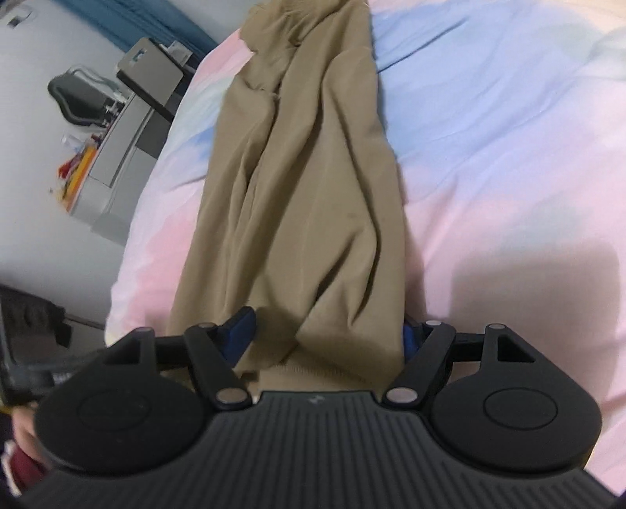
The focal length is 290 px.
[request] In the actual world, the surface at 377,250 is how far from the surface at 185,72?
[reply] around 1706 millimeters
[request] In terms of depth, which comes first from the camera: the grey desk or the surface at 211,138?
[reply] the surface at 211,138
[request] In this picture, how far from the camera is the surface at 286,49?
[reply] around 324 millimeters
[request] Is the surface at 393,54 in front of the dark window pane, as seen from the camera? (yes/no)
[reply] I can't find the dark window pane in this picture.
